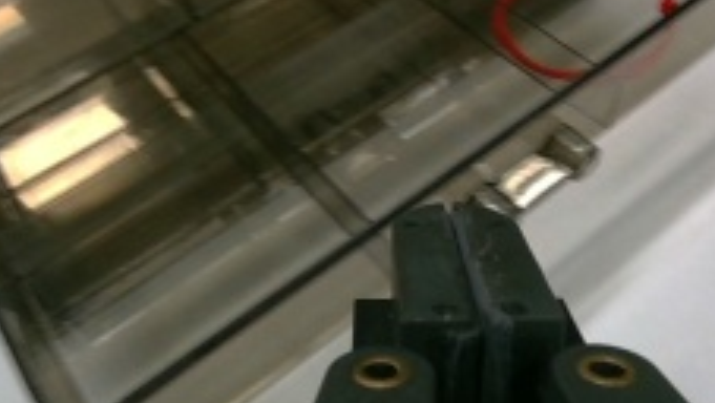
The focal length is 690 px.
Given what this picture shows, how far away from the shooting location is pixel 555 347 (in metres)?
0.076

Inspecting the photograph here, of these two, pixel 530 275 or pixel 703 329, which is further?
pixel 703 329

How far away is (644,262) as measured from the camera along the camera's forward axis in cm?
18.7

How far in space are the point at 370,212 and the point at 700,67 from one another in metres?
0.126

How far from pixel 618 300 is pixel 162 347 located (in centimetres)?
12.9

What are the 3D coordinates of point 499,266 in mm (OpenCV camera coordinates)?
(18, 8, 86)

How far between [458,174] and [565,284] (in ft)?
0.216

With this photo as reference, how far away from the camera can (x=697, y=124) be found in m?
0.215

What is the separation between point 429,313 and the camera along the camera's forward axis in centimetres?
7.8

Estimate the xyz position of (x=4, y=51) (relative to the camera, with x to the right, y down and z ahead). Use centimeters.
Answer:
(-7.6, -3.2, 15.3)

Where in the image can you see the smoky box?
[200,73]

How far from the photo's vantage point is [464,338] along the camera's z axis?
76mm

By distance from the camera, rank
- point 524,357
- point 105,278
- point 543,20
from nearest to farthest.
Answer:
point 524,357 → point 105,278 → point 543,20

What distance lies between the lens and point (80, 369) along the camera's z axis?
197 millimetres

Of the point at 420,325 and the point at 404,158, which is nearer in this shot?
the point at 420,325

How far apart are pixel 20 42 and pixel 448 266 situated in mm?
116

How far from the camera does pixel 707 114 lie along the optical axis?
0.217 meters

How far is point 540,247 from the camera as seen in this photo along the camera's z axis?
0.647ft
